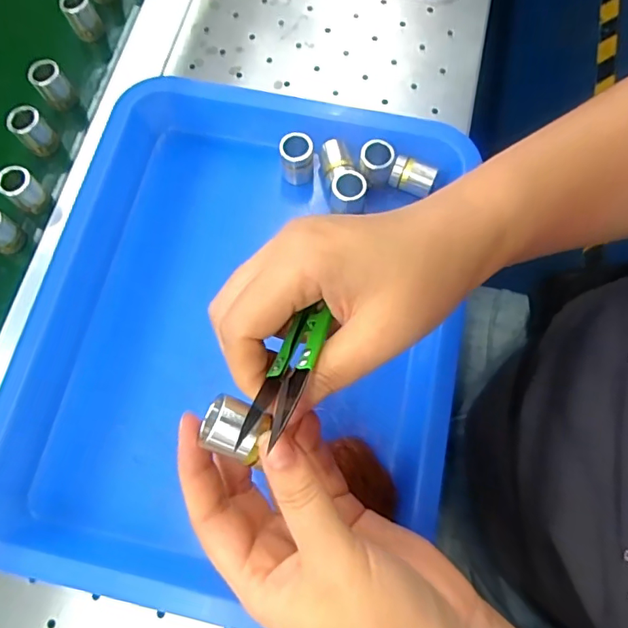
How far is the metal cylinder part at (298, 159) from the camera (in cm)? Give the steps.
Opposite edges: (296, 132), (296, 186)
Real size ≈ 3.8 cm
Size in the image = 186 - 132 = 54 px
Focal length ≈ 490 px
Distance = focal length × real size / size in the image = 490 × 3.8 / 54 = 34.5 cm
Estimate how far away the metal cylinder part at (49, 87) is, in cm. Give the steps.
Opposite edges: (34, 62), (70, 107)
Real size ≈ 4.5 cm
Size in the image = √((70 - 34)² + (107 - 62)²) = 58 px
Distance = focal length × real size / size in the image = 490 × 4.5 / 58 = 38.0 cm
